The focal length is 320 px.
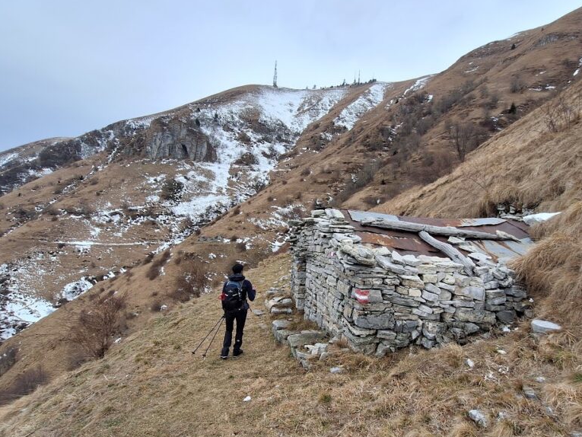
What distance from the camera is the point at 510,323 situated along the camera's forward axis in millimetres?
6063

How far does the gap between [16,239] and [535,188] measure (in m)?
66.6

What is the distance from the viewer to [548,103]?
20.2 meters

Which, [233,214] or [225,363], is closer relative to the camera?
[225,363]

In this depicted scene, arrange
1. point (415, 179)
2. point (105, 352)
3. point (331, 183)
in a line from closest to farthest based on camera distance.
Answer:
point (105, 352), point (415, 179), point (331, 183)

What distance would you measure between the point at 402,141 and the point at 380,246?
44.9 meters

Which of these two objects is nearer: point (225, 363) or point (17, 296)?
point (225, 363)

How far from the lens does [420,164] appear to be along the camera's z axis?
112 ft

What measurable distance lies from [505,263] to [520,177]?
6506 millimetres

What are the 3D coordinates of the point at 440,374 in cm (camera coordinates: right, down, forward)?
(260, 271, 517)

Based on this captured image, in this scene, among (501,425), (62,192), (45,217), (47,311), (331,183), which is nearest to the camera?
(501,425)

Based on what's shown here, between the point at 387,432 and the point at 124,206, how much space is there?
225 feet

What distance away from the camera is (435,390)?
4796mm

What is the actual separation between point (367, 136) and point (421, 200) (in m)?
45.8

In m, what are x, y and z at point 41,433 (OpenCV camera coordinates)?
(-5.50, 4.79, 7.23)

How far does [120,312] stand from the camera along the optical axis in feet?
86.3

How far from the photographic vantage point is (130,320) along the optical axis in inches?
1002

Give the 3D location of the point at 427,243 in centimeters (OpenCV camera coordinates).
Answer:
(352, 65, 793)

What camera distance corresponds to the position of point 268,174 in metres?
78.8

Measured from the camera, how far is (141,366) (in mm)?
9274

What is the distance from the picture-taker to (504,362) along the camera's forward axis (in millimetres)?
4987

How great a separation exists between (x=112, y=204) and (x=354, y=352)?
68314mm

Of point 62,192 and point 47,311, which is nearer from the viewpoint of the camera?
point 47,311
